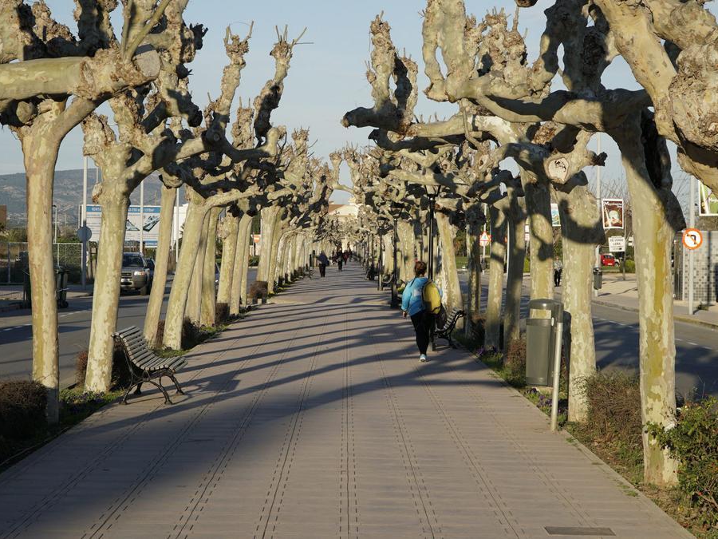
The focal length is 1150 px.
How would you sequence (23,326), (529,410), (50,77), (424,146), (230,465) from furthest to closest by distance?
(23,326) → (424,146) → (529,410) → (230,465) → (50,77)

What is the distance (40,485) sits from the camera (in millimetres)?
9171

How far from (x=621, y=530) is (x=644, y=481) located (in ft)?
5.96

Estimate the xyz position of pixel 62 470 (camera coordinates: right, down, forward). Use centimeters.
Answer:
(-254, 172, 986)

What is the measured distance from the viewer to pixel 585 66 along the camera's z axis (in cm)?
1172

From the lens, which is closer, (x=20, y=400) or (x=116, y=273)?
(x=20, y=400)

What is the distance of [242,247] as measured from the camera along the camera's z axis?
38.5 metres

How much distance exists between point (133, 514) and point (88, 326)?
23.9 meters

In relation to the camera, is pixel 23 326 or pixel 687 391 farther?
pixel 23 326

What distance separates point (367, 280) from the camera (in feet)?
258

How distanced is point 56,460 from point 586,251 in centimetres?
607

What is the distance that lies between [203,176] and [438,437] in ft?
46.3

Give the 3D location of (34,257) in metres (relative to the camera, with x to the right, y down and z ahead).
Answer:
(-3.53, -0.13, 12.54)

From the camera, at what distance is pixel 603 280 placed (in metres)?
77.5

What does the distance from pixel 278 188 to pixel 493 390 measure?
25.4m

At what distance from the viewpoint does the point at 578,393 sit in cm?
1276

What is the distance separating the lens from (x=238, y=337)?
26193mm

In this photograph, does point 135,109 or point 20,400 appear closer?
point 20,400

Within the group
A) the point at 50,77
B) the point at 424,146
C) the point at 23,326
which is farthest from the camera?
the point at 23,326

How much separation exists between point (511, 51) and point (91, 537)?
37.9 feet

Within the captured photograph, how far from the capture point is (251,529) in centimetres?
779

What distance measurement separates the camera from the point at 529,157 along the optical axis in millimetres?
13880

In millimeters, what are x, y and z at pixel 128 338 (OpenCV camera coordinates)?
(-2921, 871, 14629)
